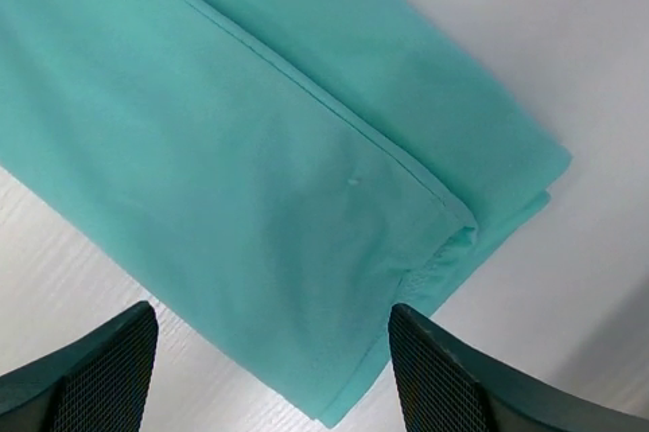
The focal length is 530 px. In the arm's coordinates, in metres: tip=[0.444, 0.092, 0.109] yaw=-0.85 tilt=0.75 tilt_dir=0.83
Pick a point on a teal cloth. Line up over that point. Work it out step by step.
Teal cloth: pixel (230, 105)
Where the gripper would land: (293, 267)
Error right in the image ≈ -0.028 m
Error up in the image ≈ 0.071 m
Image right, in the arm's axes = (cos(yaw), sin(yaw)) = (cos(-0.85), sin(-0.85)) = (0.660, -0.751)
Image up, in the arm's axes = (-sin(yaw), cos(yaw)) = (0.751, 0.660)
Move = error right × image right + error up × image up = -0.028 × (0.660, -0.751) + 0.071 × (0.751, 0.660) = (0.035, 0.068) m
New position = tip + move = (0.444, 0.092) + (0.035, 0.068) = (0.479, 0.160) m
Length of the move = √(0.035² + 0.068²) = 0.076 m
Lined up before the move (within 0.02 m)? 0.076 ≥ 0.02, so no
